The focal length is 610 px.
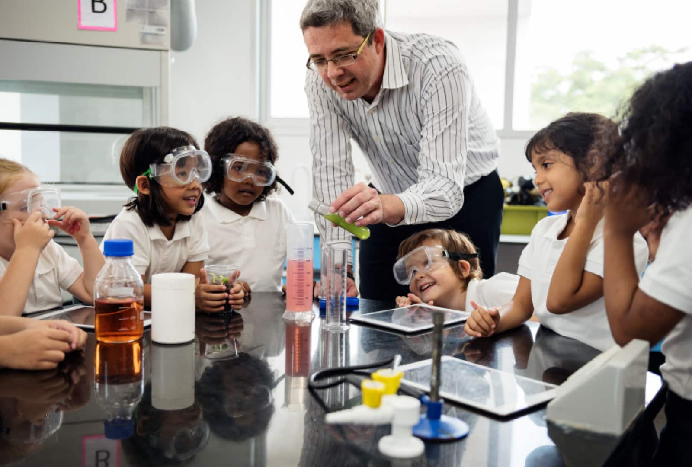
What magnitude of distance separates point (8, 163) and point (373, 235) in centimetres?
119

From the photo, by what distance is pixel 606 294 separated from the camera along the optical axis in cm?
99

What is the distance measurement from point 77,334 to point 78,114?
202 centimetres

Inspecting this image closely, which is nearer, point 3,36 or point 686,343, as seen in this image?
point 686,343

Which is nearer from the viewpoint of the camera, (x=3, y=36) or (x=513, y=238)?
(x=3, y=36)

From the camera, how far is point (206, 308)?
4.90ft

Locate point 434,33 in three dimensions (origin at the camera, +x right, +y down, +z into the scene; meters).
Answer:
(0.64, -1.44, 4.35)

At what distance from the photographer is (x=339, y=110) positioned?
6.70 ft

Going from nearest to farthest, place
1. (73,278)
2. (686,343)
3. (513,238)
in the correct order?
1. (686,343)
2. (73,278)
3. (513,238)

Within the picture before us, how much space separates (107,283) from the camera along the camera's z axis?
1.17 m

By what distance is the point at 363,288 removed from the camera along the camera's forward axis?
227 cm

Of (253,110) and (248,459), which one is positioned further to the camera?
(253,110)

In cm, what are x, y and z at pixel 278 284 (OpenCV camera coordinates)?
(-25, 19, 225)

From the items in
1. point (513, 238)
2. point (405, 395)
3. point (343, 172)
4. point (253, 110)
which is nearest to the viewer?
point (405, 395)

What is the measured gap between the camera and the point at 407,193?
1672mm

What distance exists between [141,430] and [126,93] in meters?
2.44

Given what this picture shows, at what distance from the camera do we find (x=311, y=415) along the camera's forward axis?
80cm

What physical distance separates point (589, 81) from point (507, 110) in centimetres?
58

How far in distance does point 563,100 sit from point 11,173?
371cm

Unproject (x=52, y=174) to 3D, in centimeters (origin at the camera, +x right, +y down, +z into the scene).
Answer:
(-138, -28, 284)

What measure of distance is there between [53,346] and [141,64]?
2003mm

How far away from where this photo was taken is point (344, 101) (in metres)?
2.00

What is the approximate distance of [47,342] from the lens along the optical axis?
101 cm
